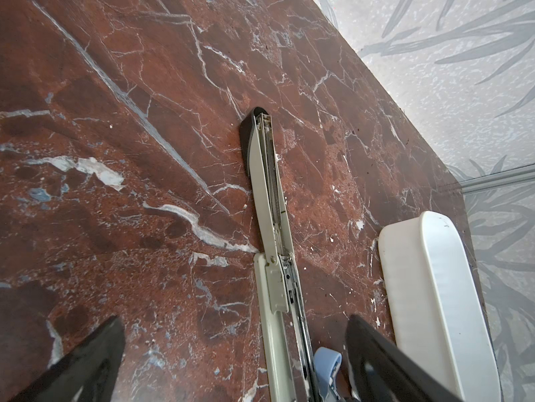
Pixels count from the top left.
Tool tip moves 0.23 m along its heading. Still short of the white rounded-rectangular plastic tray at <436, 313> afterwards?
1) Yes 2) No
2)
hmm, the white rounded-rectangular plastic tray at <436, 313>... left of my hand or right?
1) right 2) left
1)
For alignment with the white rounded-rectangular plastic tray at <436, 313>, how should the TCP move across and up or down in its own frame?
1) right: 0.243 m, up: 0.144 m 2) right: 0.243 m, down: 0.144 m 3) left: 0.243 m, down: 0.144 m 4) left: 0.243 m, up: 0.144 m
2)
